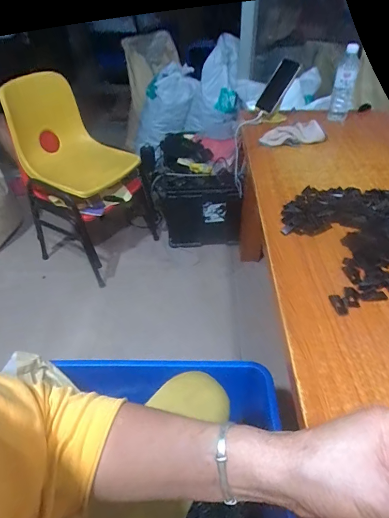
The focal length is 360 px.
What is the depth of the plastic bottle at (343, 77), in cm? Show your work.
Opposite edges: (352, 42), (338, 121)
Actual size ≈ 25.9 cm
Apparent size = √((352 − 338)² + (121 − 42)²) = 80 px
Distance from the camera = focal length × actual size ÷ apparent size = 360 × 25.9 ÷ 80 = 116.5 cm
